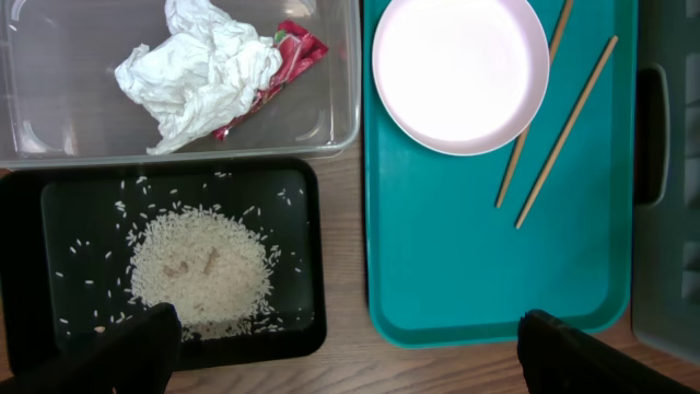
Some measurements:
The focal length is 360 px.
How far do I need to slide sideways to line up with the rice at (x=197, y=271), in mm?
left 152
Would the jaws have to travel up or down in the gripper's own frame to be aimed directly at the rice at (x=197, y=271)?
down
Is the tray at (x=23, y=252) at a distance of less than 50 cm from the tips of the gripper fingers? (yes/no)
yes
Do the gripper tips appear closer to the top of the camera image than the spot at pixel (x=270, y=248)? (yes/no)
no
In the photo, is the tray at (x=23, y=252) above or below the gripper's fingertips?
above
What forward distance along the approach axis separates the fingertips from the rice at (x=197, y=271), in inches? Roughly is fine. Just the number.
8
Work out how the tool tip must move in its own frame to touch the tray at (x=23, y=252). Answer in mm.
left 294; down 111; forward 191
